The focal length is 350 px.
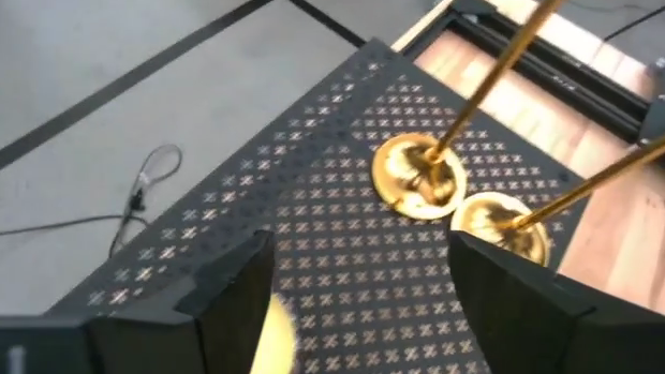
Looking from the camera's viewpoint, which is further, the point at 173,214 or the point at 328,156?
the point at 328,156

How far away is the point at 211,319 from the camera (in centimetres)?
6.2

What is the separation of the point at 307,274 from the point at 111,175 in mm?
1273

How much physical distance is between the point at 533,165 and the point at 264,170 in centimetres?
20.1

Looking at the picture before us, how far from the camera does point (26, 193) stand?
1150 mm

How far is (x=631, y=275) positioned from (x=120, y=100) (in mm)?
1582

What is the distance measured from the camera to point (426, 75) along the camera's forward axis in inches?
11.32

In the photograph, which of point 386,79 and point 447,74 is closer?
point 386,79

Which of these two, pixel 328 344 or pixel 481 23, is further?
pixel 481 23

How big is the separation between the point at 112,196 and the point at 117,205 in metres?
0.040

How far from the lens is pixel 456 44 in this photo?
51.3 cm

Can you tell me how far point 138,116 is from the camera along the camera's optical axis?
1337 mm

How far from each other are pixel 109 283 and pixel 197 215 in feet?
0.188

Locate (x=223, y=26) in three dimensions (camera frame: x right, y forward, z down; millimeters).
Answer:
(-503, 1601, -744)

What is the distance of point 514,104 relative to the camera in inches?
18.86

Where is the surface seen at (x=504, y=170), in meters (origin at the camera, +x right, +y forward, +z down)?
(0.128, 0.257, -0.012)

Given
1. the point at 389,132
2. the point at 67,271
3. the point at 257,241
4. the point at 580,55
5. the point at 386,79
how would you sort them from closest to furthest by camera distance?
1. the point at 257,241
2. the point at 389,132
3. the point at 386,79
4. the point at 580,55
5. the point at 67,271

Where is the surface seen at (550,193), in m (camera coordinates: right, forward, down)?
(0.161, 0.254, 0.005)

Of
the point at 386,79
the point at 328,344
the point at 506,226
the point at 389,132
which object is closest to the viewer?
the point at 328,344

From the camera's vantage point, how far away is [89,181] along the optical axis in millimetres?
1197

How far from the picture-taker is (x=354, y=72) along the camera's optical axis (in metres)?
0.278

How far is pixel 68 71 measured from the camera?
1.380m

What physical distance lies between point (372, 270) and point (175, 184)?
118.2 centimetres
